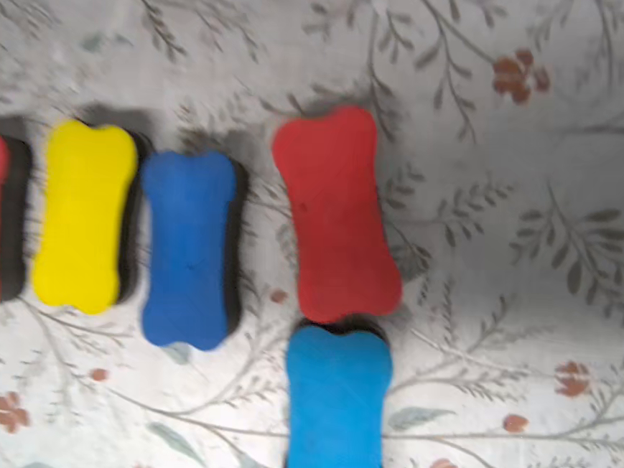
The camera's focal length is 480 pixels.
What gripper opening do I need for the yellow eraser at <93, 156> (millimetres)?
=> Just about 33 millimetres.
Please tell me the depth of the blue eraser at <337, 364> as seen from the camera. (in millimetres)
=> The blue eraser at <337, 364> sits about 176 millimetres away.
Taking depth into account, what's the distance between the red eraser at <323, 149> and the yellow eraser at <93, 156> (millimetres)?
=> Estimated: 91 millimetres.
